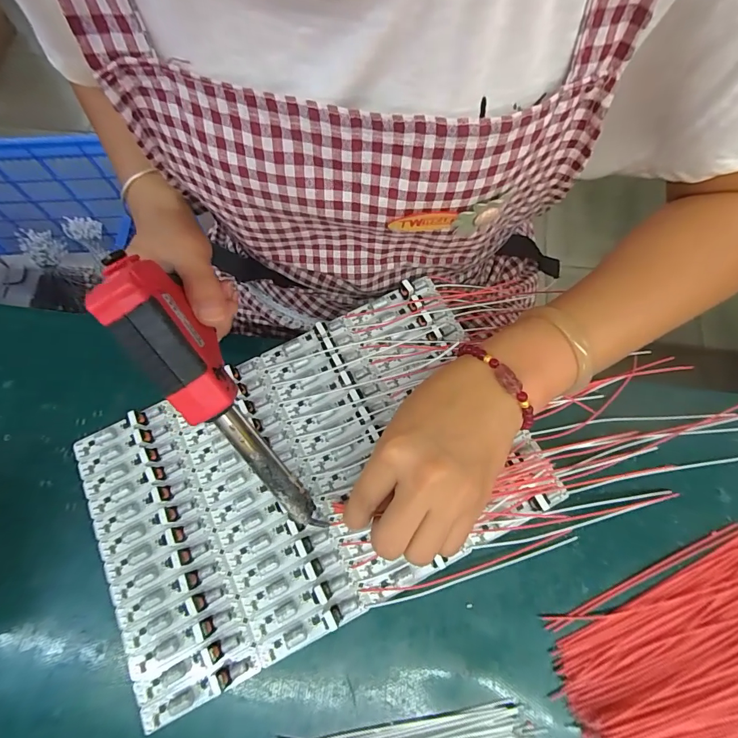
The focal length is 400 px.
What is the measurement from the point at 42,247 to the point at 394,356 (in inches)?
43.34

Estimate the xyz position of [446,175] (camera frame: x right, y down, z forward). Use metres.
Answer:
(0.040, -0.100, 0.209)

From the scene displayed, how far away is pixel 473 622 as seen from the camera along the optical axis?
253mm

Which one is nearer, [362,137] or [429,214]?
[362,137]

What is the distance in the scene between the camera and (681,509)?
269 mm

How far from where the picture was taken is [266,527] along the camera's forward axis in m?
0.275

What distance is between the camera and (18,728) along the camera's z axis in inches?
9.56

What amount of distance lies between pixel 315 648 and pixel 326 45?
329mm

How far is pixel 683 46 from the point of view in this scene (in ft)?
0.650

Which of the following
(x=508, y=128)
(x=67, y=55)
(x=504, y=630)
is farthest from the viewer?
(x=67, y=55)

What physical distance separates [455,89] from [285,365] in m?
0.208

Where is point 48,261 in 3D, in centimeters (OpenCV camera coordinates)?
(-80.4, -27.0, 101.1)

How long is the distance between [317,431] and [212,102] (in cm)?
20.5

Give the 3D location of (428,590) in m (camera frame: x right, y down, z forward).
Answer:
(0.039, 0.143, 0.261)

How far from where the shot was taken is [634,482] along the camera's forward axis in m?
0.274

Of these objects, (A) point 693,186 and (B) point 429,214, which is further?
(A) point 693,186

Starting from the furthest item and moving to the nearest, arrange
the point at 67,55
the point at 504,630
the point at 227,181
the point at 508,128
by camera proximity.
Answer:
the point at 67,55, the point at 504,630, the point at 227,181, the point at 508,128

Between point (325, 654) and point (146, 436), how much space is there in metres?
0.191

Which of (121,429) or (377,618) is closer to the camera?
(377,618)

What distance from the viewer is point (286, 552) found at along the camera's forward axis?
0.270 m

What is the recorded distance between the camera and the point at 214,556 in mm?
271

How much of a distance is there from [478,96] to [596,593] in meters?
0.291

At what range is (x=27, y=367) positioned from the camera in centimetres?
32.5
